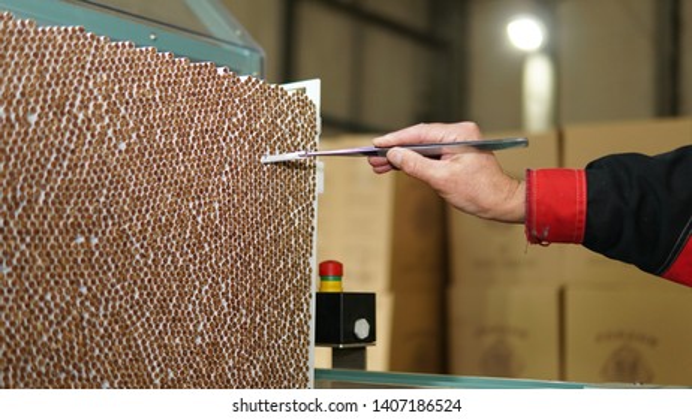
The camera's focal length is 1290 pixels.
[request] Not the length, the width: how wide is the red cuff at column 554, row 205, in metres?
[reply] 0.07
[request] What's the depth of the red cuff at column 554, row 205 in this frame, in metres?
[reply] 1.32
[request] How long is the metal tweezers at column 417, row 147 in actual size, in metres?
[reply] 0.27
[request] What's the camera's distance to the metal tweezers at column 417, row 147, in metres?
[reply] 1.31
